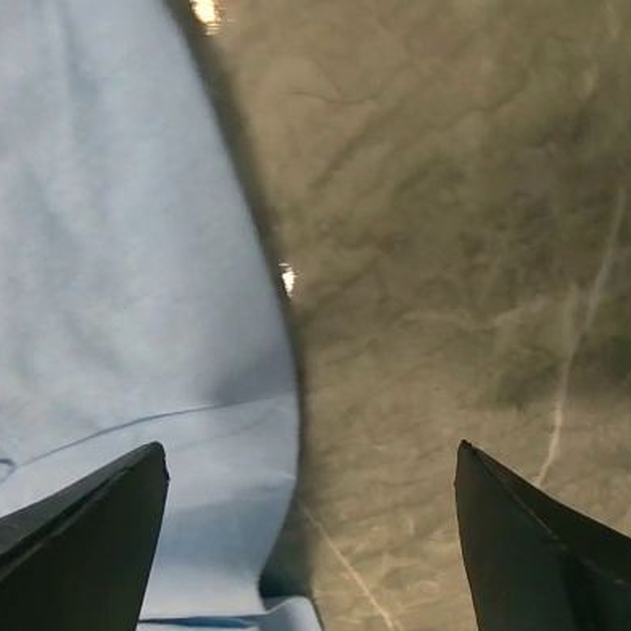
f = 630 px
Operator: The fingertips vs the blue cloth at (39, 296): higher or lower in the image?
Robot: In the image, the fingertips appear lower than the blue cloth at (39, 296).
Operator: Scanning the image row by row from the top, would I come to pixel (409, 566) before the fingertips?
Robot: No.
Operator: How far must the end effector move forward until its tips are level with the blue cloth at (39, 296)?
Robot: 0.038 m more.
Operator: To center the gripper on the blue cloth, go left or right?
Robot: Left, that's it.
